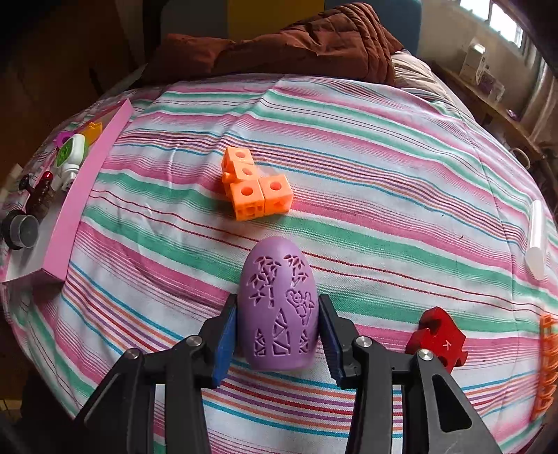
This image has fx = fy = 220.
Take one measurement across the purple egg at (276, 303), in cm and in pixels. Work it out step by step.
Physical size: about 4.0 cm
Edge pixels: (237, 304), (318, 303)
Size in the image = sqrt((318 - 237)^2 + (304 - 303)^2) = 81 px
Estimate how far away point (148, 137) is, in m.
0.202
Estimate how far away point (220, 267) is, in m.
0.133
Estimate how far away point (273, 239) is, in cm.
12.0
